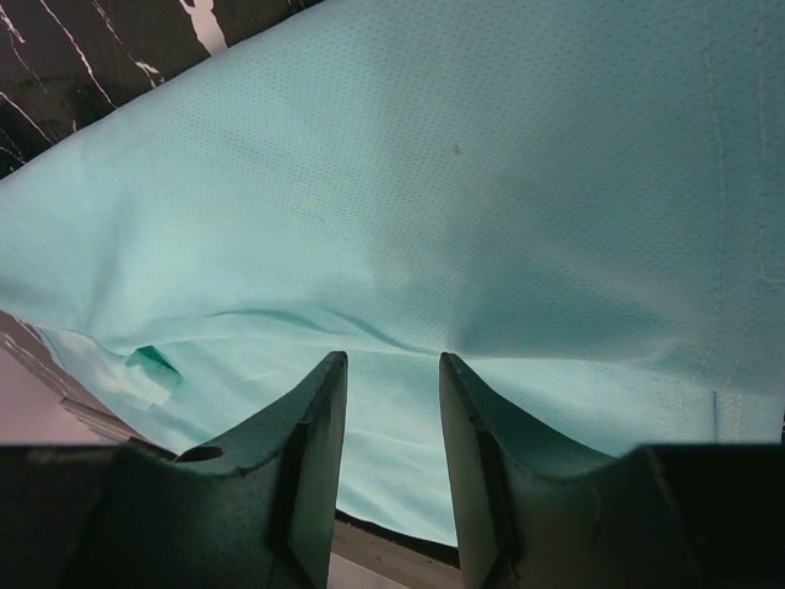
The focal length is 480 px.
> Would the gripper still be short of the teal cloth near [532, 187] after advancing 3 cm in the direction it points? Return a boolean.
False
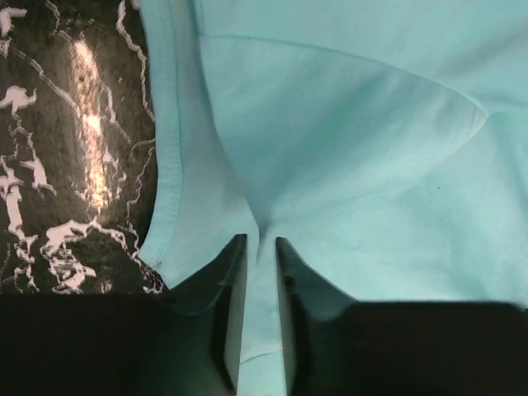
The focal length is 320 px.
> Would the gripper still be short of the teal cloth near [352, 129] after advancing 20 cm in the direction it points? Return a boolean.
False
